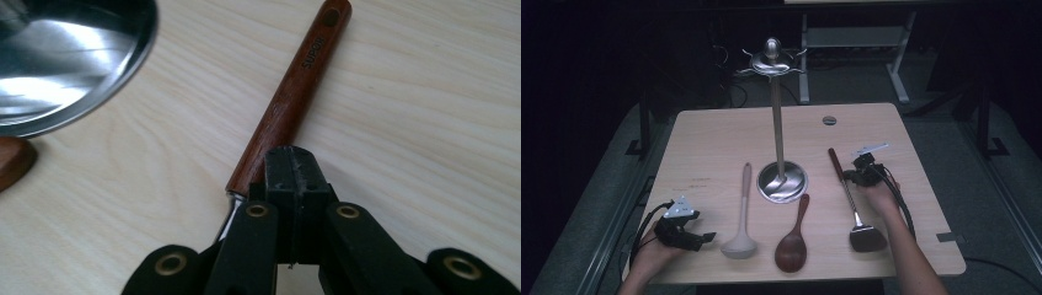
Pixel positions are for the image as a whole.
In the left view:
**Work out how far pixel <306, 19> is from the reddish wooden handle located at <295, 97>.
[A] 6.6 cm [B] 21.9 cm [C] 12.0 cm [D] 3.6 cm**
A

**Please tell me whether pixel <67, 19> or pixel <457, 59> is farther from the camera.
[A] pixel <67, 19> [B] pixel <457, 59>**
A

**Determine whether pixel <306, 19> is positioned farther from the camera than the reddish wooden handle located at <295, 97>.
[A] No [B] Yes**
B

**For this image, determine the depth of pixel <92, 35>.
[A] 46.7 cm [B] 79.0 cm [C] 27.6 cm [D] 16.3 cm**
D

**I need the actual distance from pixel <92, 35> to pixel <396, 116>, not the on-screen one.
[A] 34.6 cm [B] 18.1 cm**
B

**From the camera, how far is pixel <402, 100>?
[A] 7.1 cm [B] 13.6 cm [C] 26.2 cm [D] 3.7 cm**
B

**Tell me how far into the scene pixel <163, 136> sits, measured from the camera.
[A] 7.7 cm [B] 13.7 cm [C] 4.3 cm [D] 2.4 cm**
B

